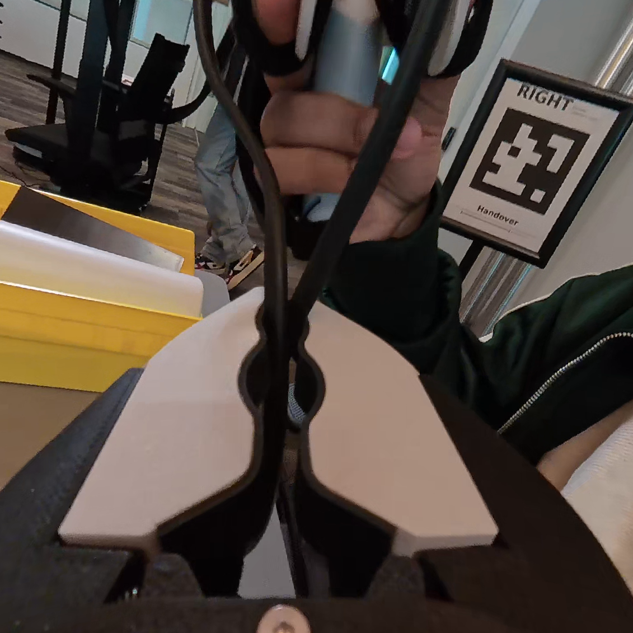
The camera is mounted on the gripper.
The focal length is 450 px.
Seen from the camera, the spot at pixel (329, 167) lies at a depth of 0.174 m.
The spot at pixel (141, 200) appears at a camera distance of 2.617 m.
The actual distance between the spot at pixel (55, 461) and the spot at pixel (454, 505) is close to 0.064 m.
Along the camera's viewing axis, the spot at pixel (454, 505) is 0.069 m out.
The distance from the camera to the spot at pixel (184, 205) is 3.392 m.
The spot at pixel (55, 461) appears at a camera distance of 0.072 m.
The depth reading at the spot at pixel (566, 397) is 0.346 m.
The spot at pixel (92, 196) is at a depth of 2.004 m.
